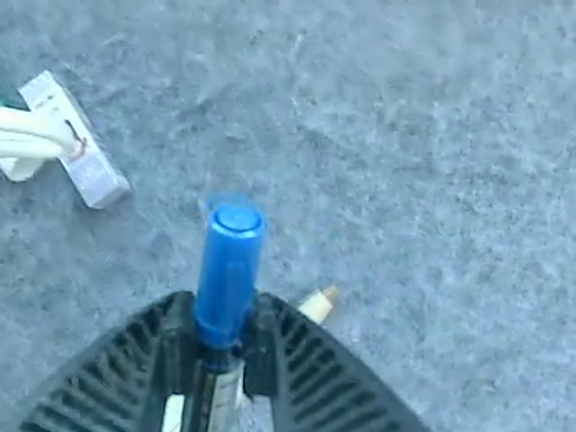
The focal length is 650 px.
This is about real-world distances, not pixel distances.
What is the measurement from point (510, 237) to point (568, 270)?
2.2 centimetres

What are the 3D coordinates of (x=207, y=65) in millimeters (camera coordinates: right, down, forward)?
(-34, -63, 271)

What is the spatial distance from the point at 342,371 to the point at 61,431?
0.142 ft

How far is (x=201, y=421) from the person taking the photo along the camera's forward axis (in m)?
0.128

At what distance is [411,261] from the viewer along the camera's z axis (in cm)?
24.9

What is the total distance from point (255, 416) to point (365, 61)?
5.72 inches

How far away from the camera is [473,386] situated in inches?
9.56

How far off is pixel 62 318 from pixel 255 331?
0.587 feet

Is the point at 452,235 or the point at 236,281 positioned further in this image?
the point at 452,235

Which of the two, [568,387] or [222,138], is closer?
[568,387]

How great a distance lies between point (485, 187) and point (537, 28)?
6.3cm

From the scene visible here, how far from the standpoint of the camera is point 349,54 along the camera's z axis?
0.260 meters

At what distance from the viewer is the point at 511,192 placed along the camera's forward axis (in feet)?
0.804

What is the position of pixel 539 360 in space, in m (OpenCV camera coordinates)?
(0.089, 0.051, 0.240)

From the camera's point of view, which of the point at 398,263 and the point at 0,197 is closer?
the point at 398,263

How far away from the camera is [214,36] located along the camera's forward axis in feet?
0.889

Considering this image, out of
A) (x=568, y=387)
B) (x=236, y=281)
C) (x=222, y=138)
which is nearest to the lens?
(x=236, y=281)

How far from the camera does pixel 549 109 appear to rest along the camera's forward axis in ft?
0.804

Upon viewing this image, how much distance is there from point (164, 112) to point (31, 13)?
8.1 centimetres

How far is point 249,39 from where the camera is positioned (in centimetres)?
26.8

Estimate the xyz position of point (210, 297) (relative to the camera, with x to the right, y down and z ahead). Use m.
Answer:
(-0.014, 0.015, 0.119)

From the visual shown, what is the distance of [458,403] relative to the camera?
243 millimetres

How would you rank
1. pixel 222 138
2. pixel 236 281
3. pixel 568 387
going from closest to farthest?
pixel 236 281
pixel 568 387
pixel 222 138
